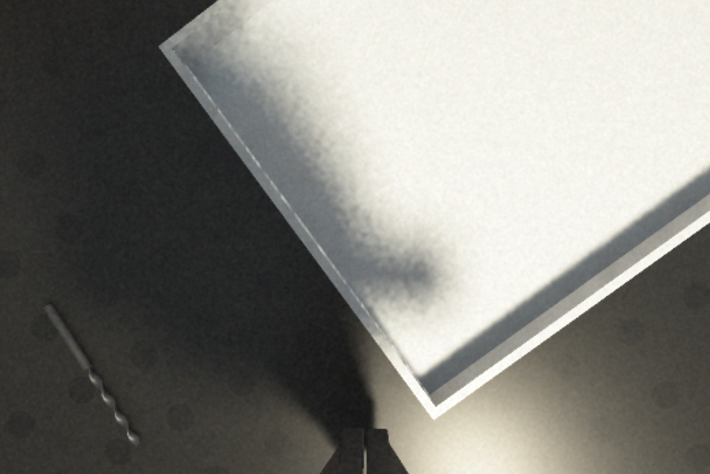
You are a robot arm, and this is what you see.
Distance from the fingertips to the tray at pixel (x=497, y=125): 0.115 m.
To grasp the drill bit at pixel (x=88, y=366), the jaws have to slide left.
To center on the point at (x=430, y=7), the arm must translate right.
To line up on the drill bit at pixel (x=88, y=366), the camera view shows the gripper should go up.
